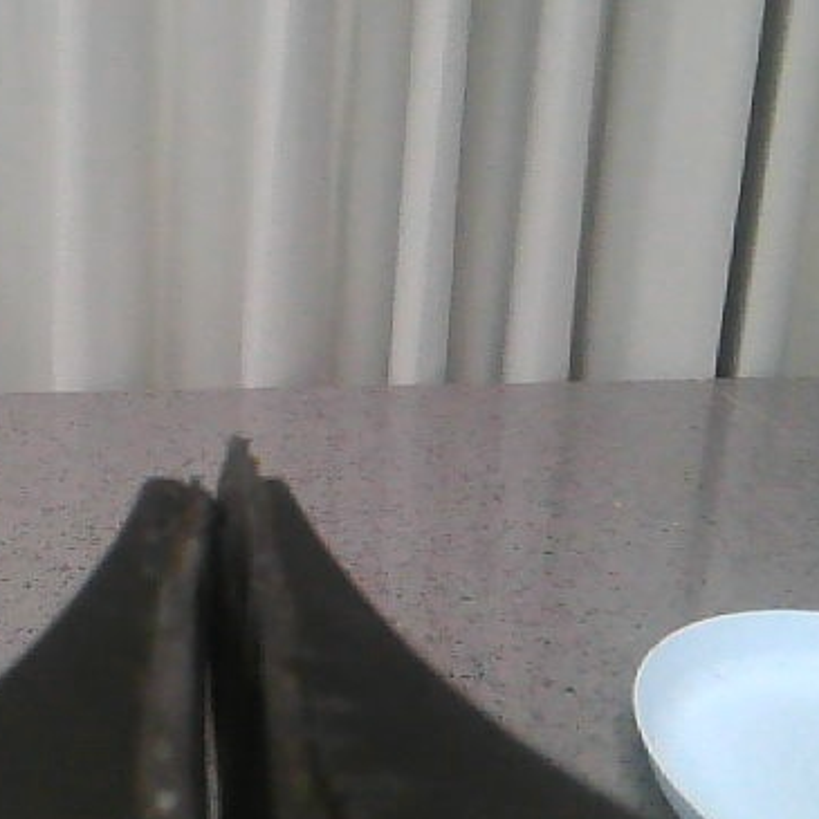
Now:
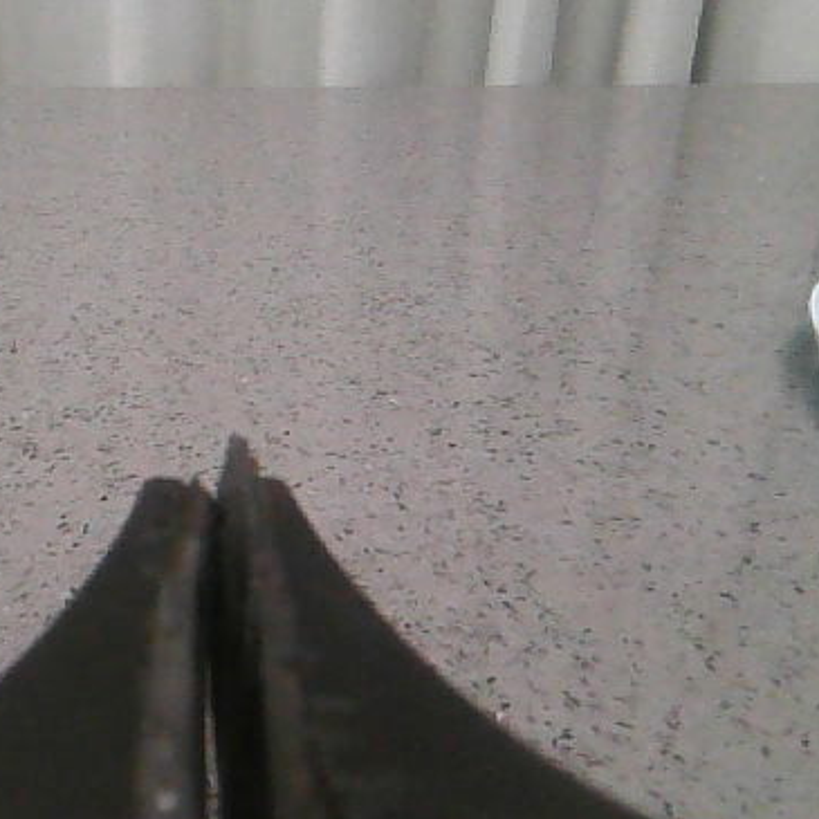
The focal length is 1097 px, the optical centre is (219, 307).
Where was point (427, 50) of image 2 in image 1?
[336, 355]
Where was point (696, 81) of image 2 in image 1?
[574, 380]
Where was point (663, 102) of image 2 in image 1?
[542, 409]
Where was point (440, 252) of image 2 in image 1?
hidden
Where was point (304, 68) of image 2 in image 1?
[227, 373]
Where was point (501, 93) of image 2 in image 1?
[402, 398]
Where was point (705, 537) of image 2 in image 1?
out of view
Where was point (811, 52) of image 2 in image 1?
[670, 356]
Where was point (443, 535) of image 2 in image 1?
out of view
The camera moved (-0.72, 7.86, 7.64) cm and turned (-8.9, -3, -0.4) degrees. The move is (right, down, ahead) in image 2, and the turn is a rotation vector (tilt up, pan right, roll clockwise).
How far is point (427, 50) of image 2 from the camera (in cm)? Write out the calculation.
Match in image 1: (336, 355)
Lens distortion: small
Corrected for the turn = (336, 355) rotated by (8.9, 3, 0.4) degrees = (396, 185)
Disparity in y = 185 - 50 = 135 px
Pixels from centre = 185 - 307 = -122 px
Depth = (focal length × move down - pixels from centre × move ahead) / disparity = (1097 × 7.86 - (-122) × 7.64) / 135 = (8622.42 - (-932.08)) / 135 = 9554.5 / 135 = 70.8 cm
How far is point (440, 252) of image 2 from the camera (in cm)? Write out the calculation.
Match in image 1: hidden, so can't triangulate
Depth ≈ 43.1 cm
